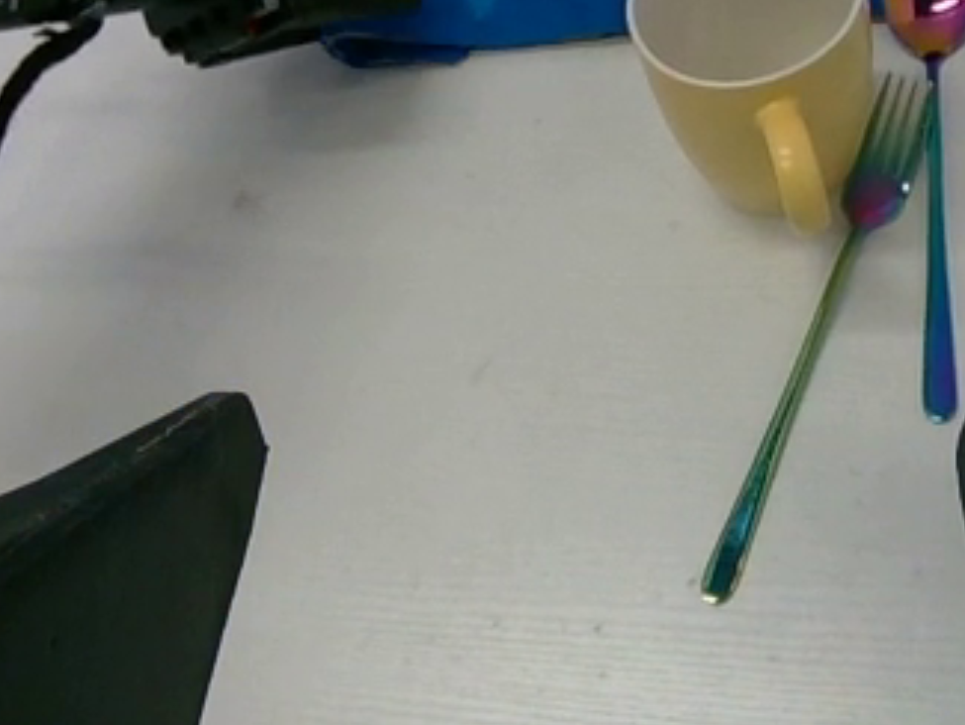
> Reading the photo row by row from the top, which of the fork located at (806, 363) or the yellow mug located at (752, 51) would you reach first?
the yellow mug
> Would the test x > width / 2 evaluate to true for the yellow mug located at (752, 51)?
yes
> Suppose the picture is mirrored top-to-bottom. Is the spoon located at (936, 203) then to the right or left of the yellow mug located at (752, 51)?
right
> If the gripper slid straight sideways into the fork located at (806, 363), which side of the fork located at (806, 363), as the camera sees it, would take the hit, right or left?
left
